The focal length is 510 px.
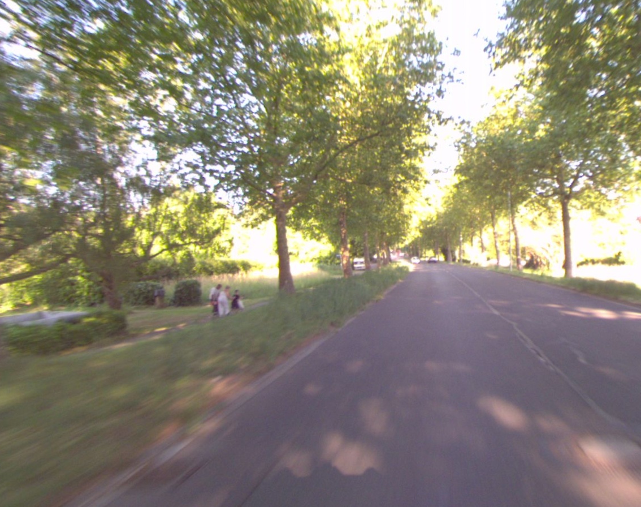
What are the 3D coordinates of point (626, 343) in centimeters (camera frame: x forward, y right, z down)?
(780, 520, 154)

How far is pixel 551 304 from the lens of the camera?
14.6 m

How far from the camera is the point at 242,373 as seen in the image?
297 inches

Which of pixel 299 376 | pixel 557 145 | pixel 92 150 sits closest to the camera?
pixel 299 376

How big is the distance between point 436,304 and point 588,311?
513 centimetres

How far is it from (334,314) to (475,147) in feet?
75.8

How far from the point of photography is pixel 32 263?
1821cm

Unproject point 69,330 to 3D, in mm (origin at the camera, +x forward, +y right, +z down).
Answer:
(17677, -7215, 2331)

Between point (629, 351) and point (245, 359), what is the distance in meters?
6.00

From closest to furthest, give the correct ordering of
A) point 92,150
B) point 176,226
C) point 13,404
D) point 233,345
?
point 13,404
point 233,345
point 92,150
point 176,226

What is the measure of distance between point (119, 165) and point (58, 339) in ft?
18.6

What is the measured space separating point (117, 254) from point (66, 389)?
1577 cm

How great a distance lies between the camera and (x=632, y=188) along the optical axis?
23.3 metres

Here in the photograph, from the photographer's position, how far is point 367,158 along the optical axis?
29.2m

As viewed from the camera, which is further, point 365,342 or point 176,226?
point 176,226

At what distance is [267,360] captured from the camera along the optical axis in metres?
8.01

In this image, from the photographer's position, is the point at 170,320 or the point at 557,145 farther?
the point at 170,320

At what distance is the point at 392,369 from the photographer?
757 cm

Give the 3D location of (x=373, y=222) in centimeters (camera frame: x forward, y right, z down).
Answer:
(4861, 546, -288)

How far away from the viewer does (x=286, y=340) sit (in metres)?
10.1

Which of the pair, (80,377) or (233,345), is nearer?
(80,377)

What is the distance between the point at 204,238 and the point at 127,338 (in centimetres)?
1039

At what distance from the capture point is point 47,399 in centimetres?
657
